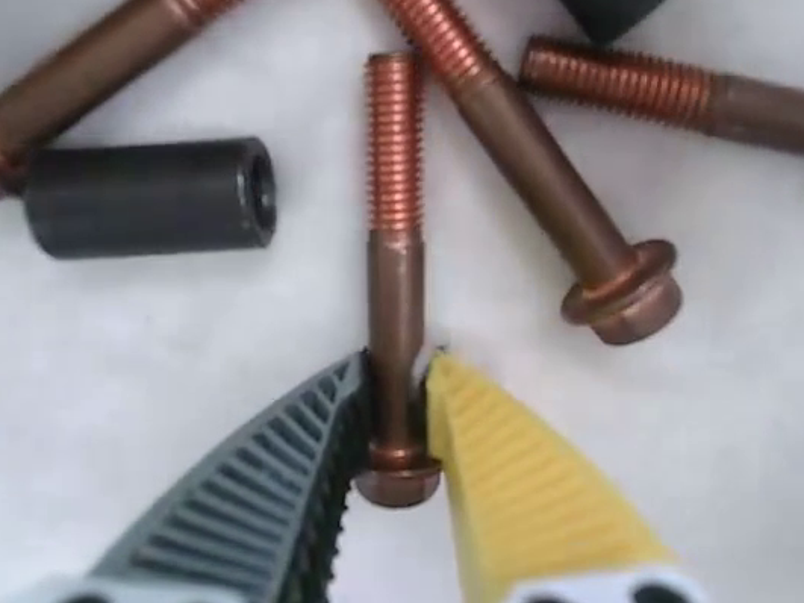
- how wide is the black sleeve, more than 0.03 m?
- no
- Find the distance between the copper bolt and the camera. No need to be exact. Reply in plain English.
- Close to 0.11 m.
